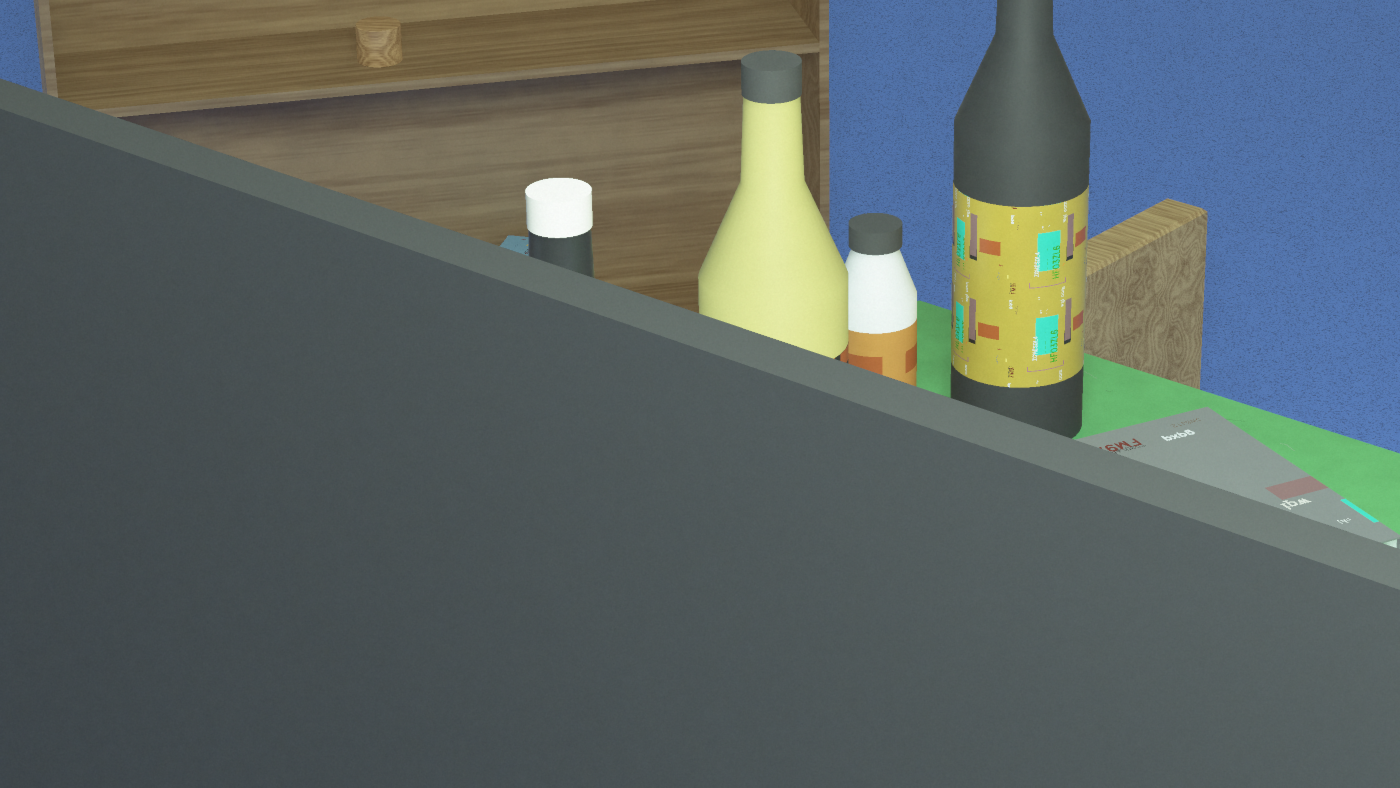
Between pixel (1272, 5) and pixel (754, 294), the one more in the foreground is pixel (754, 294).
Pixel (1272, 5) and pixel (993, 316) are 2.63m apart.
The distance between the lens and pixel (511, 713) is 1.25m.
